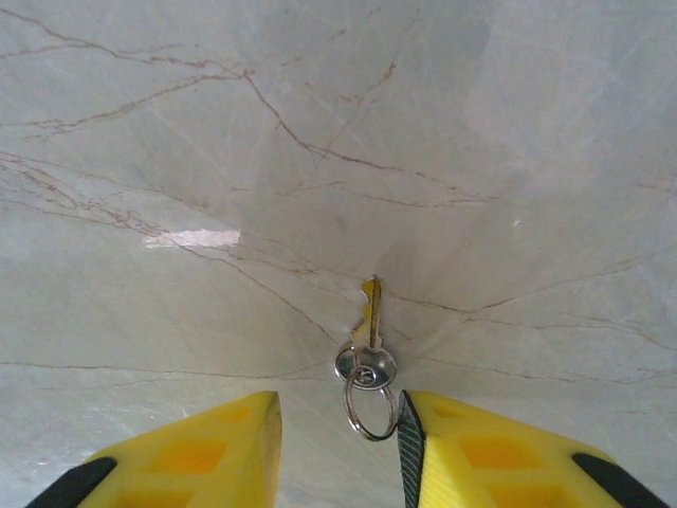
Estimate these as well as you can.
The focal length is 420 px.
Input: depth from camera for the spot at pixel [485, 31]
[millimeters] A rough figure will do. Leave out the unit.
Output: 62
Input: How far does the camera sit from the spot at pixel [546, 383], in millimeters? A rough figure will do. Leave out the unit.
Output: 94
Input: Find the small metal key and give the pixel.
Output: [370, 315]
